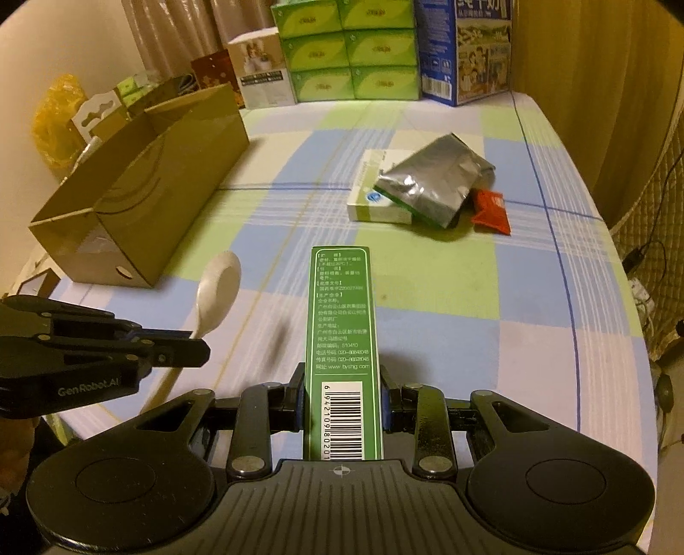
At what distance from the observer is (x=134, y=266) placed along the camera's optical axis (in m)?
0.304

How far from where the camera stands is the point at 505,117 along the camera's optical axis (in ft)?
1.534

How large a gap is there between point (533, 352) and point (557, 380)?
0.105 ft

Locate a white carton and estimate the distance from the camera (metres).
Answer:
(376,200), 0.329 metres

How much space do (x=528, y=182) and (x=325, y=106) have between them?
1.391 feet

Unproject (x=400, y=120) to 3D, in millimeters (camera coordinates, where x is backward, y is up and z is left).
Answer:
(-492, 306, -112)

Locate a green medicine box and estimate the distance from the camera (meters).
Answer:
(342, 324), 0.121 meters

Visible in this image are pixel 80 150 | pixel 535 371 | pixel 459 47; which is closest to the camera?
pixel 535 371

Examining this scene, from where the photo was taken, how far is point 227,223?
1.274ft

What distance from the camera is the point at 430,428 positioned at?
7.1 centimetres

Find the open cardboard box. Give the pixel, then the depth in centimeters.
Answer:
[141,200], 30.1 centimeters

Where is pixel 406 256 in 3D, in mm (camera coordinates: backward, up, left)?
(-307, 37, -68)

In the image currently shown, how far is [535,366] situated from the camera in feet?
0.707

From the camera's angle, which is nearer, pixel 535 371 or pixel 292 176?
pixel 535 371

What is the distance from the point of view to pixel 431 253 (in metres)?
0.304

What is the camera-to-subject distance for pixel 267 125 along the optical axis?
563mm

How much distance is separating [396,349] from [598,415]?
18.3 centimetres

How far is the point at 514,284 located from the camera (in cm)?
26.6

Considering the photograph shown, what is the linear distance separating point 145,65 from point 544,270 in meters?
2.219

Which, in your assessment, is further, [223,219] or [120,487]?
[223,219]
